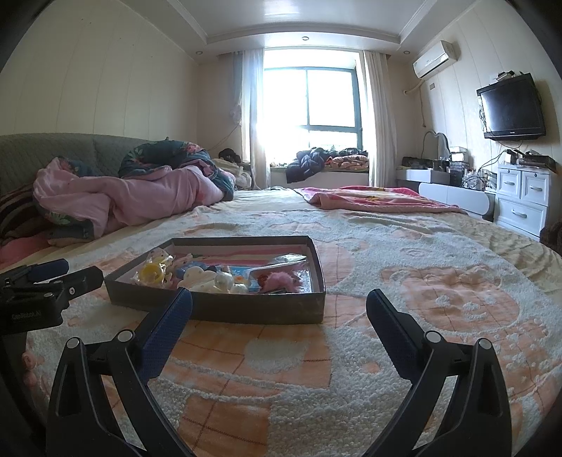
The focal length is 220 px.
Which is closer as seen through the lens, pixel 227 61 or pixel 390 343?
pixel 390 343

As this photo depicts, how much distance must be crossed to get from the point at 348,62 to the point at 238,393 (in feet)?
13.232

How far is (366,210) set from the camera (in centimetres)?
82.6

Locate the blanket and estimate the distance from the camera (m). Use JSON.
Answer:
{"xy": [439, 288], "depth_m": 0.249}

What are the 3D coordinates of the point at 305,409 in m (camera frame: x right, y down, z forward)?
(0.019, 0.123, 0.110)

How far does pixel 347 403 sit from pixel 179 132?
2.950m

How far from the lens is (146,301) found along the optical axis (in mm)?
222

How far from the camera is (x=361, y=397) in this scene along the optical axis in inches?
4.43

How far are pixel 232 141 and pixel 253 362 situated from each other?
9.910 ft

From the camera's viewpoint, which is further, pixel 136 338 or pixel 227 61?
pixel 227 61

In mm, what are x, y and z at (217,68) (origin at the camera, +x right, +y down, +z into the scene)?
(-934, -2512, 2533)

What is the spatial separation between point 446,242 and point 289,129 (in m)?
3.272

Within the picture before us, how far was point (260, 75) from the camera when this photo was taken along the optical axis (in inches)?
95.74

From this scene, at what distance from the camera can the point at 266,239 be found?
43.0cm

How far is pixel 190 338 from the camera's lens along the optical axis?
0.621 ft

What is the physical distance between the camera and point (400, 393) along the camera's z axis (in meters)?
0.108

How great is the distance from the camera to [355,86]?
2.963 metres
